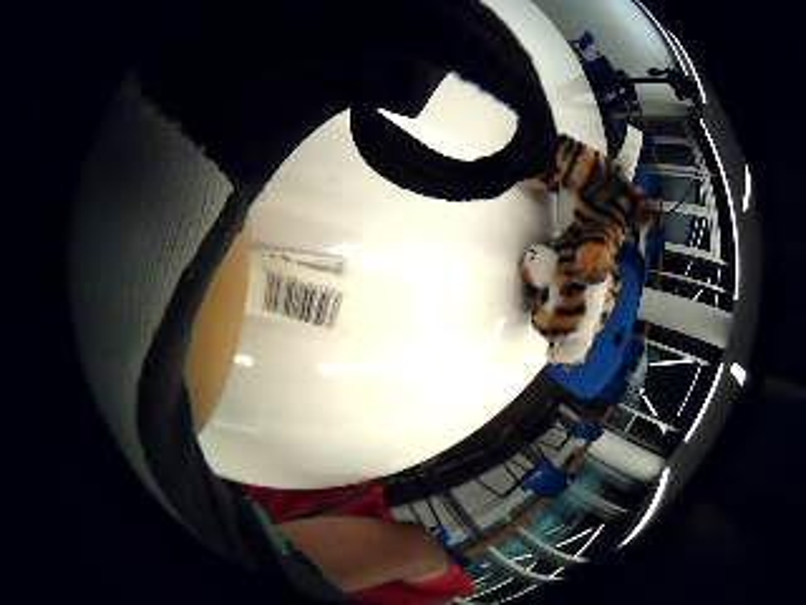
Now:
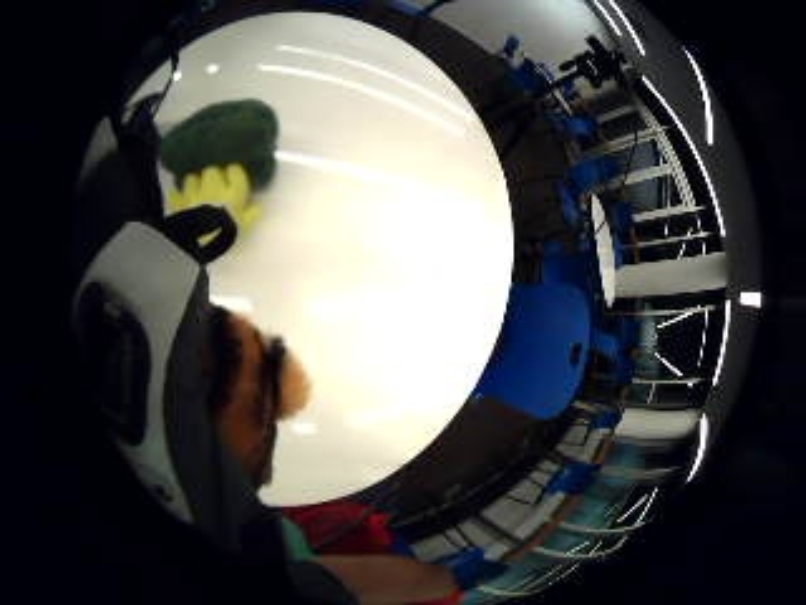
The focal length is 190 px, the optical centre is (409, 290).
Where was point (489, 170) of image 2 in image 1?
[599, 124]
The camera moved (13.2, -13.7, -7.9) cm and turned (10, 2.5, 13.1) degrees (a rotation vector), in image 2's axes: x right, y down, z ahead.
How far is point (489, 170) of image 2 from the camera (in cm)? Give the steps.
Same point in image 1: (599, 124)
Lens distortion: too large to triangulate
Depth by eye ≈ 32.9 cm
